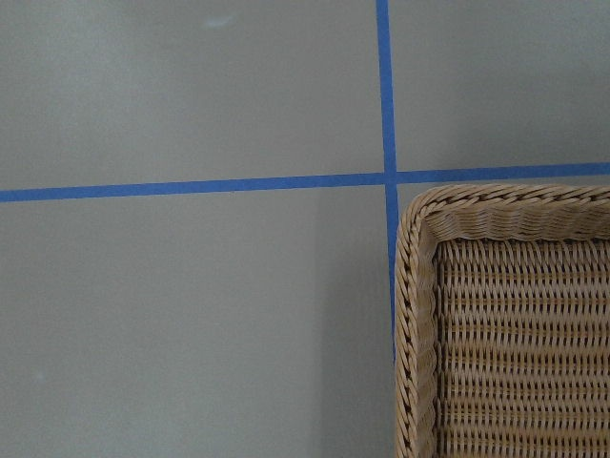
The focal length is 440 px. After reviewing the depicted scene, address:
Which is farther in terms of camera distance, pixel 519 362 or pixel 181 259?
pixel 181 259

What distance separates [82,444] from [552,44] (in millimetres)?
531

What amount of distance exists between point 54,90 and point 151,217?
14.9 centimetres

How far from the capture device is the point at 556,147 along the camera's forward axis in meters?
0.369

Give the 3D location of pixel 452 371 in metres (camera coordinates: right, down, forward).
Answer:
(0.117, 0.112, 0.352)

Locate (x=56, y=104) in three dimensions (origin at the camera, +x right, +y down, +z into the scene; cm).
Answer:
(-22.6, -11.5, 40.3)

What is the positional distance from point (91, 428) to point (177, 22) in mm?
368

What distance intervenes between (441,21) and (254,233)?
24.4cm

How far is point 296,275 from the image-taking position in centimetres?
37.9

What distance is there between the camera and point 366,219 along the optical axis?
1.237 feet

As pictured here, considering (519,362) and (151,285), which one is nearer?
(519,362)

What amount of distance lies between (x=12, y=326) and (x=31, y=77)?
227mm

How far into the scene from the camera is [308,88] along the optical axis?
1.268 feet

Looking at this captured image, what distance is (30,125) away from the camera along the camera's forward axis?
1.323 ft

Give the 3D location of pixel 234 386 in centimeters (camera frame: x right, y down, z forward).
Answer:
(-6.0, 13.3, 37.8)

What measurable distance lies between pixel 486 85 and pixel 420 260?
168 millimetres

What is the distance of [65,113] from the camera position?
1.317 ft

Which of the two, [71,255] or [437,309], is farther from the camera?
[71,255]

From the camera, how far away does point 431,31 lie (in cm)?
38.2

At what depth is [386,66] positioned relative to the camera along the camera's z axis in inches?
15.07

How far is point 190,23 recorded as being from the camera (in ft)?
1.304
